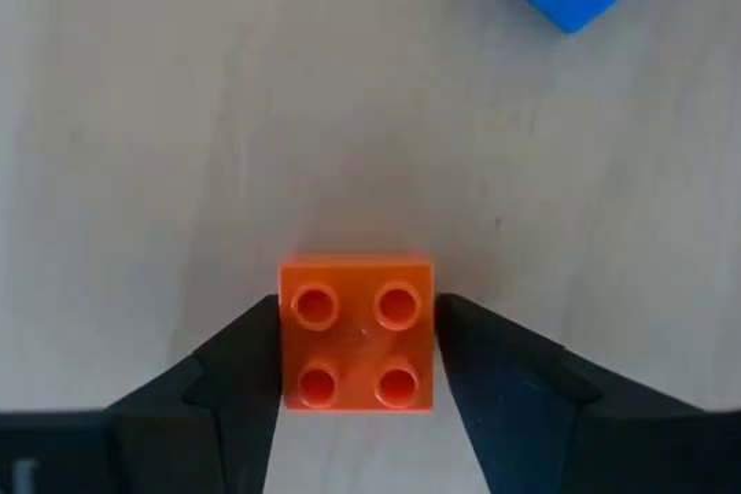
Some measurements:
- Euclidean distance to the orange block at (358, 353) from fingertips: 16 millimeters
